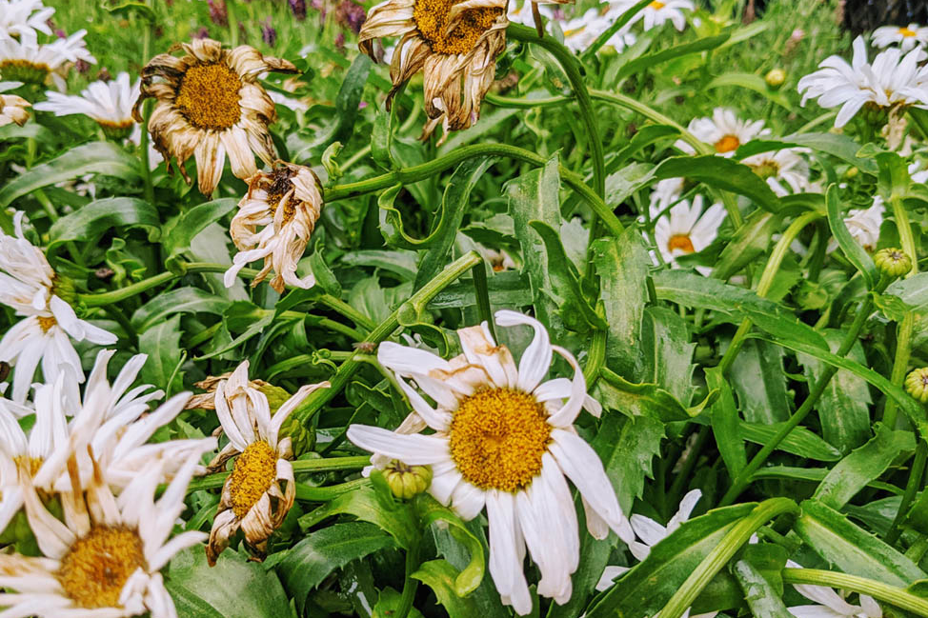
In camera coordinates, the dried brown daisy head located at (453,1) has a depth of 28 cm.
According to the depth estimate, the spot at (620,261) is 28 cm from the camera.
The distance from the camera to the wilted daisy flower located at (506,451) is 24 cm.
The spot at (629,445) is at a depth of 26 cm.
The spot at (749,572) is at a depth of 25 cm.
